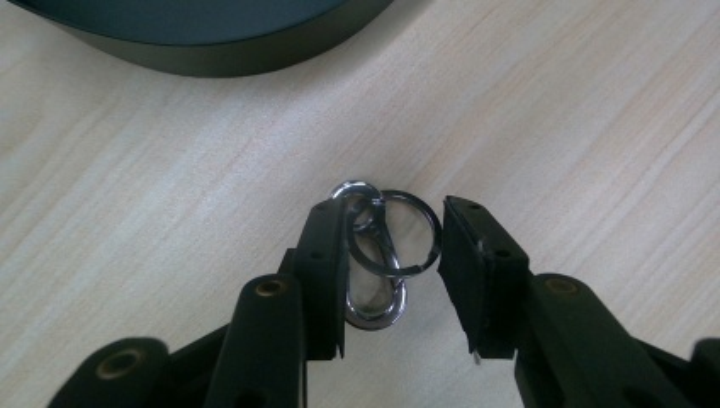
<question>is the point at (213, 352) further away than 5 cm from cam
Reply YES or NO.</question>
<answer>YES</answer>
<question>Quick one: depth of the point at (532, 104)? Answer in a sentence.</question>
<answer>It's 12.5 cm away.</answer>
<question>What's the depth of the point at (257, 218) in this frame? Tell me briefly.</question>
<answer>11.8 cm from the camera.</answer>
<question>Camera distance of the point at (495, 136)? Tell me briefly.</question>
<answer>Somewhere near 12.4 cm.</answer>
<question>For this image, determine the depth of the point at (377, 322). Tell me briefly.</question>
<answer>Roughly 12.2 cm.</answer>
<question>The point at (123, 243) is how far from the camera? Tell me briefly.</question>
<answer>Depth: 11.4 cm.</answer>
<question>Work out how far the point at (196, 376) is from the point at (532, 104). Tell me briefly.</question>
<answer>Best guess: 12.4 cm.</answer>
